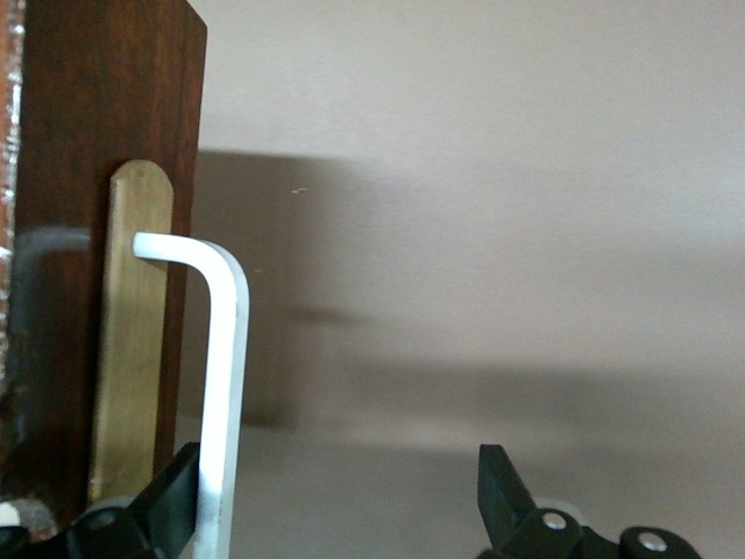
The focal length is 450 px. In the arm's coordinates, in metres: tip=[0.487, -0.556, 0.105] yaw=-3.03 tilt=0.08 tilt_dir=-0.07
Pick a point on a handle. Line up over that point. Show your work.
Handle: pixel (224, 373)
Where the gripper would land: (374, 372)
Offset right in the picture ≈ -0.030 m
Offset up in the picture ≈ 0.041 m
Picture right, in the arm's axes = (cos(yaw), sin(yaw)) = (cos(-3.03), sin(-3.03)) = (-0.994, -0.111)
Picture up, in the arm's axes = (-sin(yaw), cos(yaw)) = (0.111, -0.994)
Move = offset right × picture right + offset up × picture up = -0.030 × (-0.994, -0.111) + 0.041 × (0.111, -0.994) = (0.034, -0.037) m
Goal = tip + move = (0.487, -0.556) + (0.034, -0.037) = (0.521, -0.593) m
Distance to move = √(0.034² + (-0.037)²) = 0.050 m
Lined up already (within 0.02 m)? 0.050 ≥ 0.02, so no
